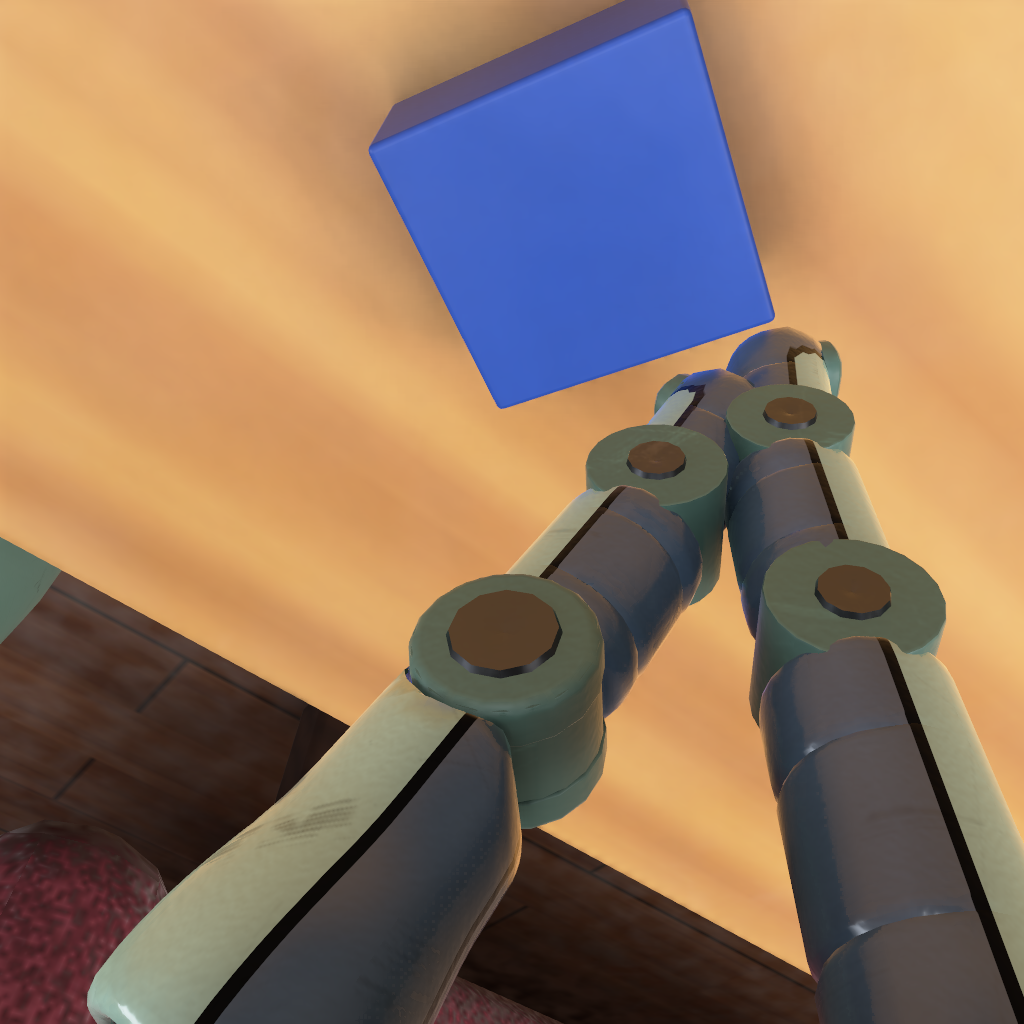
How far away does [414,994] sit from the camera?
0.047 metres

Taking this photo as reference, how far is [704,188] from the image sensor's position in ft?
0.401

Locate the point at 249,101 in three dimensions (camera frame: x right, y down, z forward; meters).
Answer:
(-0.039, -0.061, 0.138)

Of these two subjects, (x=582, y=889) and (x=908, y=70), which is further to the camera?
(x=582, y=889)

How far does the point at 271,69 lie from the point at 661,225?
0.062 m

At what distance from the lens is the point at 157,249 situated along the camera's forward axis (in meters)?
0.155

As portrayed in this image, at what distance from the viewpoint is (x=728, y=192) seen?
122mm

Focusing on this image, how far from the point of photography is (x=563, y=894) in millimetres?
1205

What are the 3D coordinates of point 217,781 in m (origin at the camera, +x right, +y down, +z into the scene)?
(-0.348, 0.319, 1.098)

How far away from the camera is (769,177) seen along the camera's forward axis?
0.459 feet

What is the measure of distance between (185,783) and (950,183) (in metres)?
1.131

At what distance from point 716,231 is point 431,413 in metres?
0.065

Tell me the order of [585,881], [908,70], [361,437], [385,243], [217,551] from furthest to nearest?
1. [585,881]
2. [217,551]
3. [361,437]
4. [385,243]
5. [908,70]

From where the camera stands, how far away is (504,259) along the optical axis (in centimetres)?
13.0

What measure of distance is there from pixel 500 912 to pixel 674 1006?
35.5cm

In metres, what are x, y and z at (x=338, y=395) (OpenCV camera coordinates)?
(-0.032, -0.021, 0.170)

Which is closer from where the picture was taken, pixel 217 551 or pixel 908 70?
pixel 908 70

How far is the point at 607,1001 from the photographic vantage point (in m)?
1.391

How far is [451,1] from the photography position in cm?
12.8

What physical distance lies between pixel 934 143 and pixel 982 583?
9.2cm

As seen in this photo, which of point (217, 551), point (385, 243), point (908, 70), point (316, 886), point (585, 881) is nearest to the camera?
point (316, 886)

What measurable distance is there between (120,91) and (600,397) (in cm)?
9.0

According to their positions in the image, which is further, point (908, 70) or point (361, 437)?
point (361, 437)
